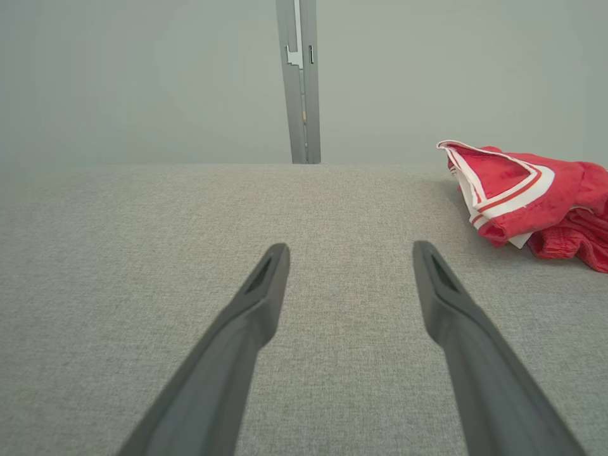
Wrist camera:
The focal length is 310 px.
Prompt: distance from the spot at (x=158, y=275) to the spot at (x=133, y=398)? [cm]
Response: 10.1 cm.

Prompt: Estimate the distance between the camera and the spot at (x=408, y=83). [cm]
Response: 67.5 cm.

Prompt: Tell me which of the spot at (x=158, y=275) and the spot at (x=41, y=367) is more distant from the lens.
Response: The spot at (x=158, y=275).

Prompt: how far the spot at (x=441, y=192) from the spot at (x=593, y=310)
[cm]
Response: 19.8 cm.

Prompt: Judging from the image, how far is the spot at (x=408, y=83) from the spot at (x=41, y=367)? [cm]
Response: 74.1 cm.

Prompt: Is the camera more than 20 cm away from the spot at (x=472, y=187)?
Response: Yes.

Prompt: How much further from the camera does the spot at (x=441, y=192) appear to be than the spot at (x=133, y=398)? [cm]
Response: 17.5 cm.

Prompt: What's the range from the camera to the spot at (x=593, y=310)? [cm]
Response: 21.1 cm.

